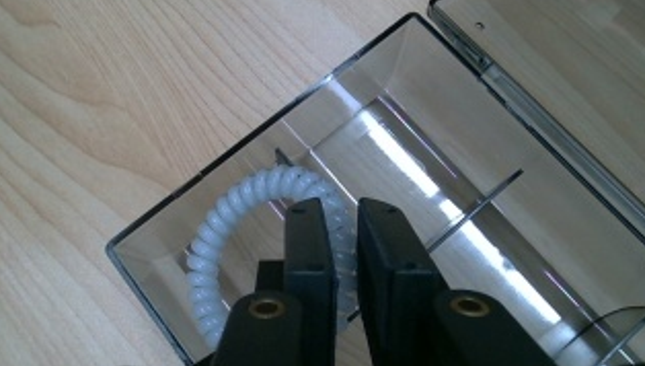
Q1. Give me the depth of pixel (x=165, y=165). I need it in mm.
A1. 181

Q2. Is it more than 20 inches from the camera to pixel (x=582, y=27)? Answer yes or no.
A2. No

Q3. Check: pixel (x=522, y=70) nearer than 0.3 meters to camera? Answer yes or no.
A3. Yes

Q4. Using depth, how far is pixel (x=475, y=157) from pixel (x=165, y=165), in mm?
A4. 126

